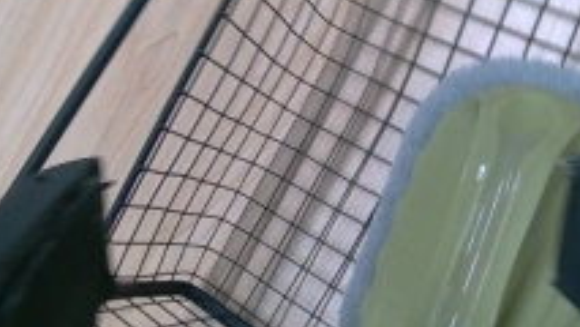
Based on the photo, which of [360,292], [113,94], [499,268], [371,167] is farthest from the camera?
[113,94]

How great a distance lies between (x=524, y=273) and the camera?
0.17 meters

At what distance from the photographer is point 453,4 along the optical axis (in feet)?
0.76

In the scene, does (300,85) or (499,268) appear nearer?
(499,268)

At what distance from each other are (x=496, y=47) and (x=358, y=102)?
0.06 m

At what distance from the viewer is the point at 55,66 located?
30.4cm

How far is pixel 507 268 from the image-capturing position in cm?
16.1

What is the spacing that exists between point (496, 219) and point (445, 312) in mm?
29

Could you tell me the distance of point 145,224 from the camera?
0.27 m

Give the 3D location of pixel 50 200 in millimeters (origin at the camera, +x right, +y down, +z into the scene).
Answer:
(-33, 5, 79)

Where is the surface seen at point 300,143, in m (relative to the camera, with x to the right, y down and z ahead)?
(0.004, -0.009, 0.246)

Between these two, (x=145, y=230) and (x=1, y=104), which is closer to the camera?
(x=145, y=230)

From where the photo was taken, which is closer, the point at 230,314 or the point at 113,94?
the point at 230,314

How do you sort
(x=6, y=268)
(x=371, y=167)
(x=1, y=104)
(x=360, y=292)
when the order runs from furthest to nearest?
(x=1, y=104) > (x=371, y=167) > (x=360, y=292) > (x=6, y=268)

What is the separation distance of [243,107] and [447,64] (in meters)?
0.09

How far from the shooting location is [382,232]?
0.20m

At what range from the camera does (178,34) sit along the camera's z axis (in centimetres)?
27.8

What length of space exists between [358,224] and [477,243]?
7.1cm

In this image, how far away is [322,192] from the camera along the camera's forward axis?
239 mm

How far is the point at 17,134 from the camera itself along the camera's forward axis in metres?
0.31

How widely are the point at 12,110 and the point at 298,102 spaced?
164mm

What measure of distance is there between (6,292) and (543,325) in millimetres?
153

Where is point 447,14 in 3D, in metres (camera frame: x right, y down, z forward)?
(0.061, -0.058, 0.231)
